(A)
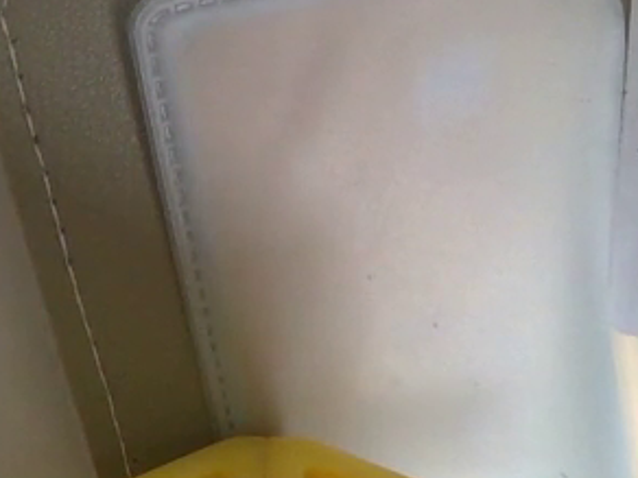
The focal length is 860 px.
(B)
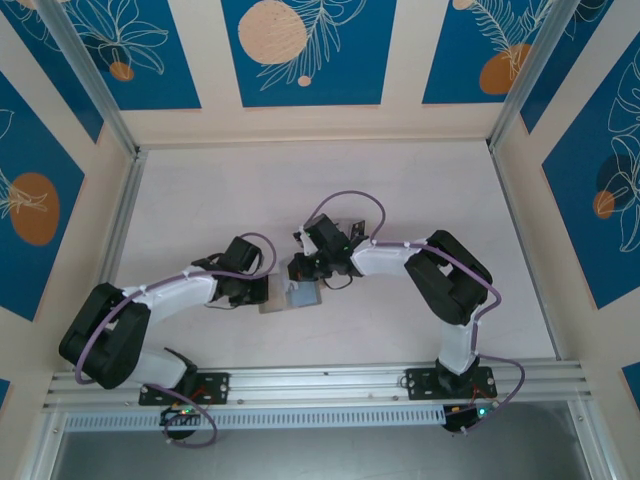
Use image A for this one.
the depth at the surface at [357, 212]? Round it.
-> 4 inches
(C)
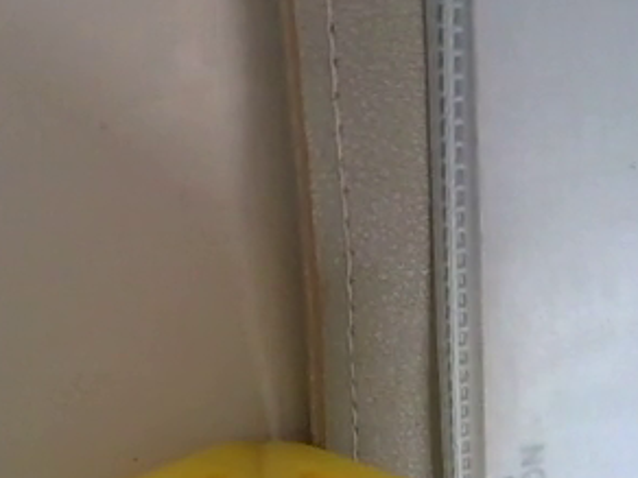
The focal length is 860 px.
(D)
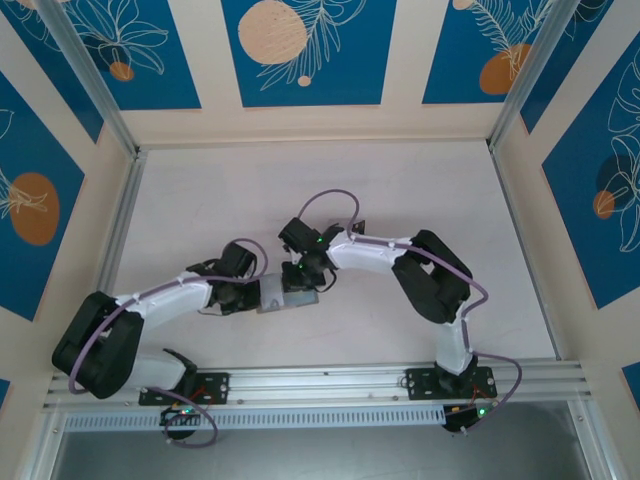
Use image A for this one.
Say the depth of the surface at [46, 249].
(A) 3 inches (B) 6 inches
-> A
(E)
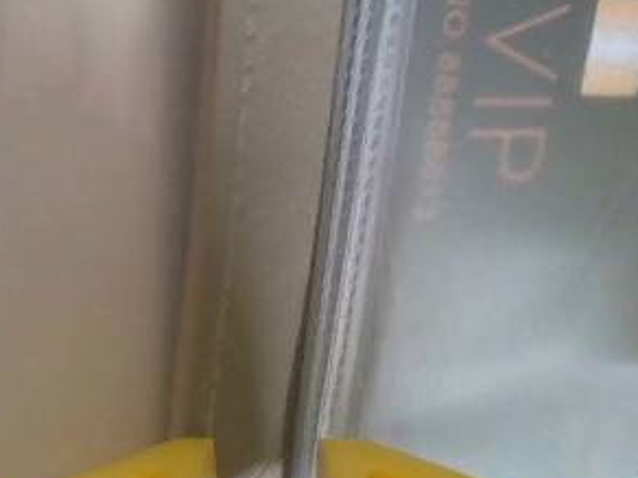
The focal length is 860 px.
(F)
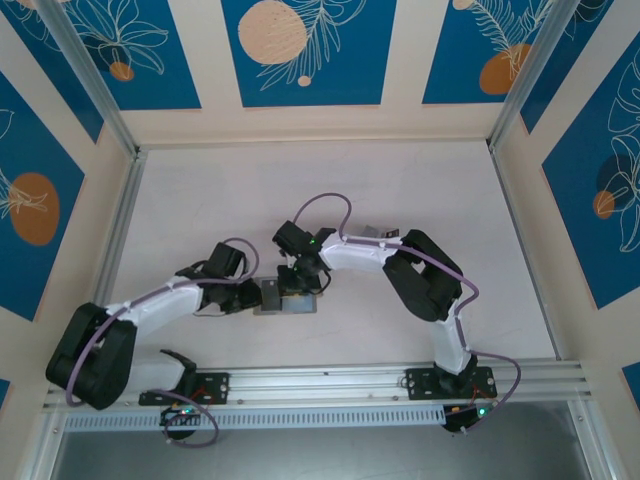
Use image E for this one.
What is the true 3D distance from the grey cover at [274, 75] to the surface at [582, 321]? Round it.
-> 2 inches
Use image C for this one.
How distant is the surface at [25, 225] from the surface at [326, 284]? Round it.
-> 1 inch
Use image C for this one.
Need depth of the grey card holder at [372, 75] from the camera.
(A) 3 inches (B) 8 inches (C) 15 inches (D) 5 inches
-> A
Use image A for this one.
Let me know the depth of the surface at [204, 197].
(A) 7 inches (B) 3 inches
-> B
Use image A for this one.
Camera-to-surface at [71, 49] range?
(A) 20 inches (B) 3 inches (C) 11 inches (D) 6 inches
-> B
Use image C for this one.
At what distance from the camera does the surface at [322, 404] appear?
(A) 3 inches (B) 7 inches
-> A
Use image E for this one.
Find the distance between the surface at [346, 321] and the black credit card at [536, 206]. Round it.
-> 1 inch
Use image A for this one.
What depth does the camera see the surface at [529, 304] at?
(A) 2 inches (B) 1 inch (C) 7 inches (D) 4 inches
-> D
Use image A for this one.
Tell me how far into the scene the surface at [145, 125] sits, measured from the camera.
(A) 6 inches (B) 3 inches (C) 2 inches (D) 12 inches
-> B
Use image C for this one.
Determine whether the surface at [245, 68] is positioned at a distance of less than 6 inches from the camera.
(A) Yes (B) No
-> A
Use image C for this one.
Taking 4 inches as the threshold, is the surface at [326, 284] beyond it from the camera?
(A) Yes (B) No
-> B
